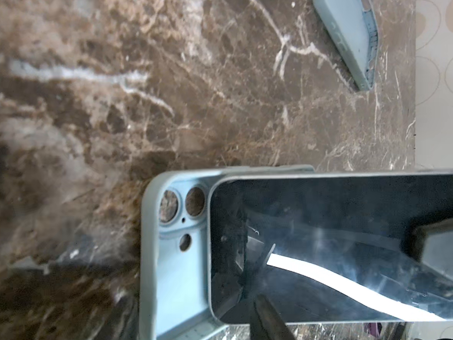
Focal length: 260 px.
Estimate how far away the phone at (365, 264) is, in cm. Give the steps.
Actual span ≈ 7.0 cm
Edge pixels: (364, 174), (367, 321)
Apparent span = √((367 − 364)² + (321 − 174)²) = 147 px
Depth = focal length × actual span ÷ apparent span = 260 × 7.0 ÷ 147 = 12.4 cm
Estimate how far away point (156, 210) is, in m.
0.101
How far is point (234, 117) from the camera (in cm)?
14.5
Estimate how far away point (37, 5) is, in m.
0.081
